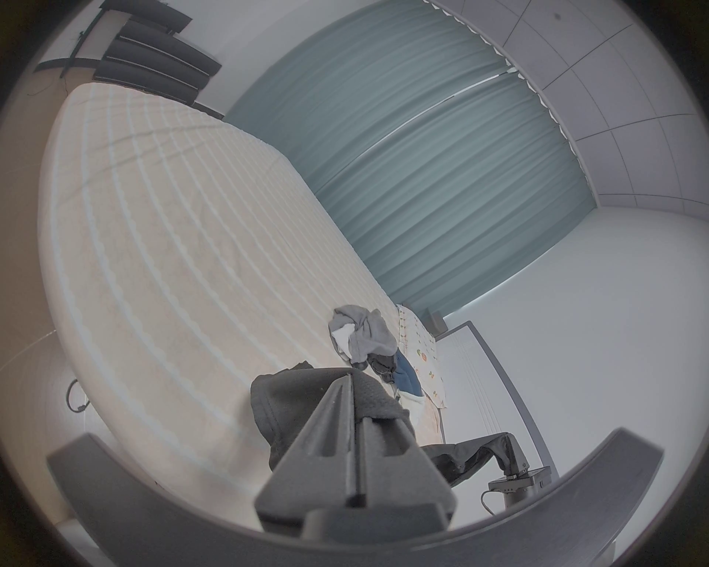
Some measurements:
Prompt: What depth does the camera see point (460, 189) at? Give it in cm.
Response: approximately 140.9 cm

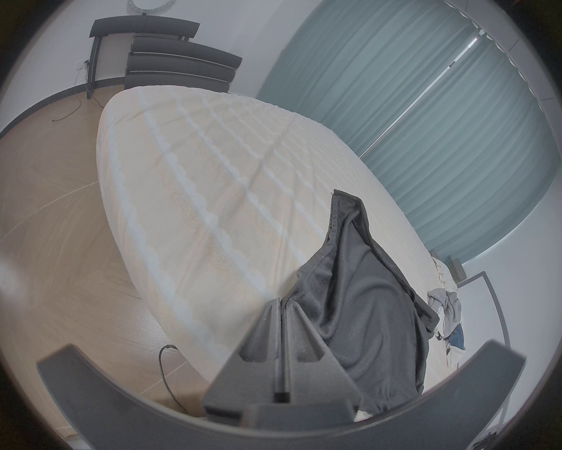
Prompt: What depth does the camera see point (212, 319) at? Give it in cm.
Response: approximately 11.4 cm

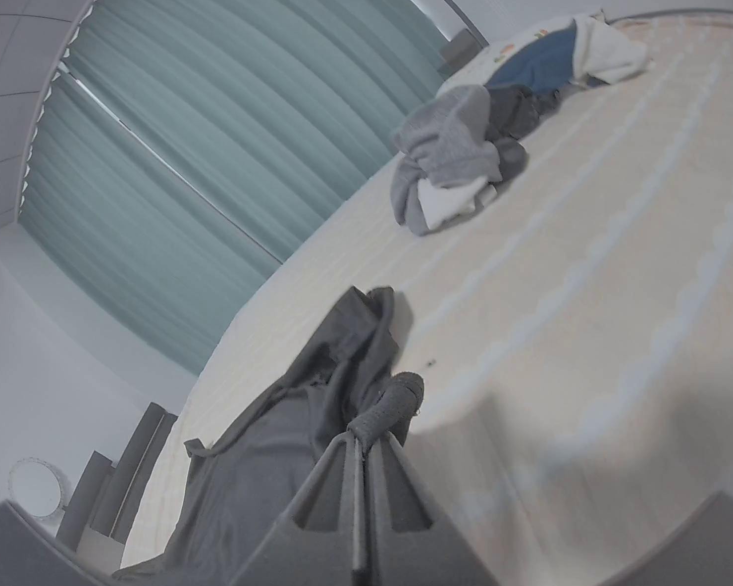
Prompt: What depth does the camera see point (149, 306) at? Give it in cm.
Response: approximately 176.6 cm

